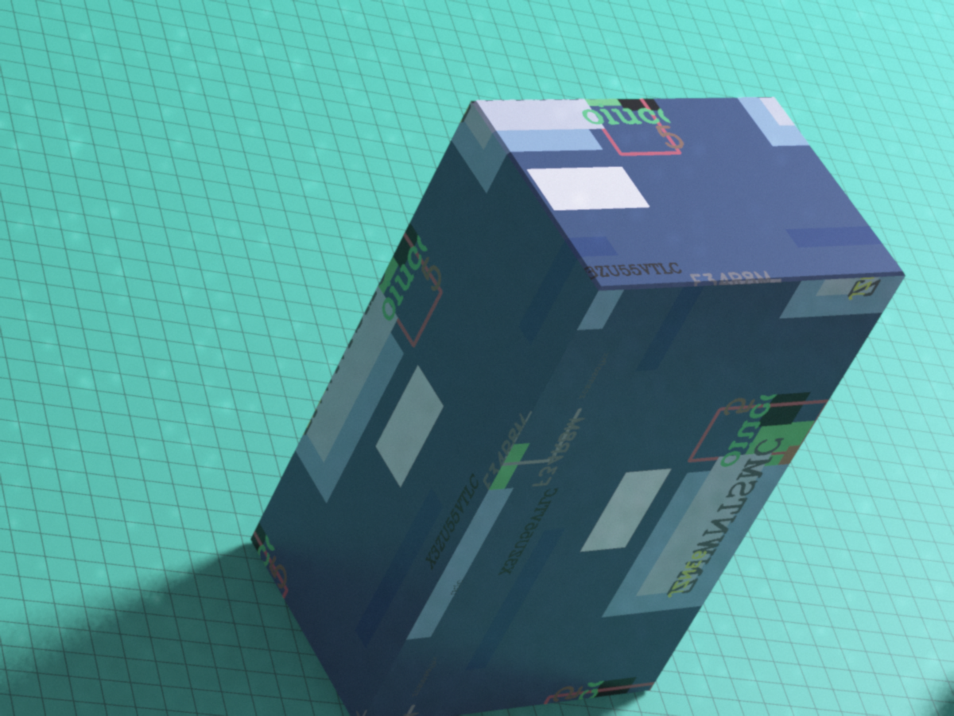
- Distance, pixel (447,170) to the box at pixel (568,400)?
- 7 cm
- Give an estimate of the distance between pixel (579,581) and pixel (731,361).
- 8 cm
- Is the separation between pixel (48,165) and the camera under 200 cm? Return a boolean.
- True
